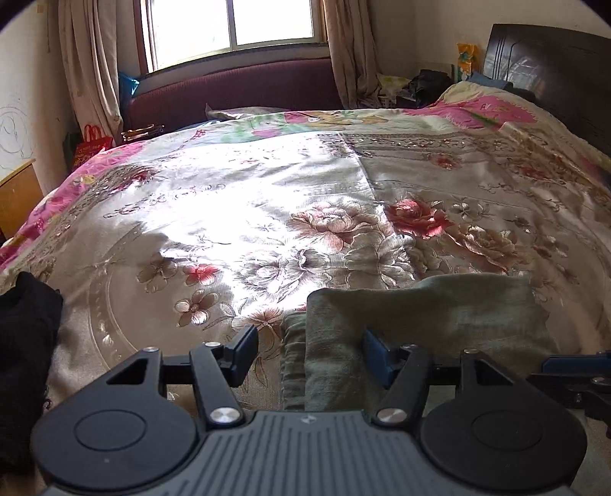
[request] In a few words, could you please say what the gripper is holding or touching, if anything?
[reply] Possibly touching the grey-green cloth; no clear grip.
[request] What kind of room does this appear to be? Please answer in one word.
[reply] Bedroom
[request] Identify the one closer to the camera: the bed @ column 237, row 214 or the surface at column 328, row 308.
[reply] The surface at column 328, row 308.
[request] Tell me the distance from the viewpoint to the surface at column 448, row 470. Measure in centimeters.
[reply] Approximately 3.8cm.
[request] the depth at the surface at column 226, row 140, in centimeters?
[reply] Approximately 76.5cm.
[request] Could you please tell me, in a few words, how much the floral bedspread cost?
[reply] Can't tell from the photo.
